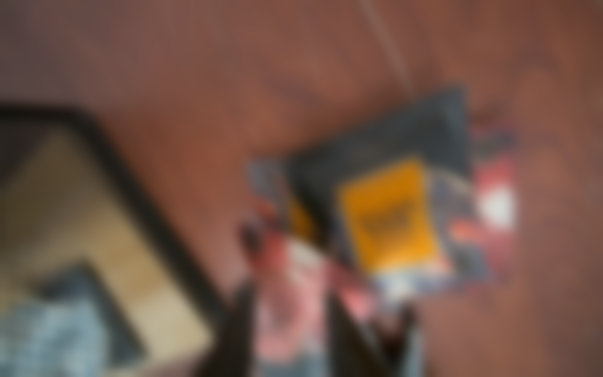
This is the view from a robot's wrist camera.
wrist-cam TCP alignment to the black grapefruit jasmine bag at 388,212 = Right 0.042 m and up 0.036 m
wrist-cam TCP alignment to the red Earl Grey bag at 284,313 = Left 0.005 m and down 0.003 m
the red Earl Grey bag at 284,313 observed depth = 0.096 m
